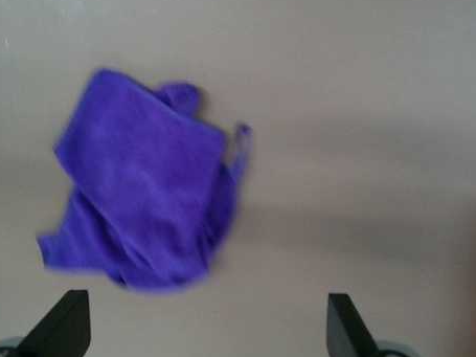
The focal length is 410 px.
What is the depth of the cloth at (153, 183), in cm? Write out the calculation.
Real size ~ 16.1 cm
Edges: (59, 161), (236, 203)
Size in the image = sqrt((236 - 59)**2 + (203 - 161)**2) = 182 px
Depth = focal length * real size / size in the image = 410 * 16.1 / 182 = 36.3 cm
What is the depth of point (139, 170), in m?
0.350
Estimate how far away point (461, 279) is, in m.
0.383
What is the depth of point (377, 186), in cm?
36.3
